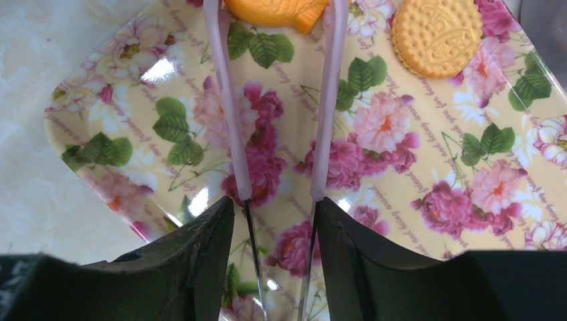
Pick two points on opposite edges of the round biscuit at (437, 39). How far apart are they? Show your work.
Physical size ≈ 4.7 cm
Edges: (392, 39), (481, 39)
Size in the image = 481 − 392 = 89 px
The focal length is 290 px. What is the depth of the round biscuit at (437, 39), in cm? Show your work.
Distance = focal length × physical size / size in the image = 290 × 4.7 / 89 = 15.3 cm
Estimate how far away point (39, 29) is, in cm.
13.8
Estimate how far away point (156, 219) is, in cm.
14.5
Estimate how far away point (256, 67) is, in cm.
14.7
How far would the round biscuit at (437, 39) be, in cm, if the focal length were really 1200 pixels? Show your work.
Distance = focal length × physical size / size in the image = 1200 × 4.7 / 89 = 63.4 cm
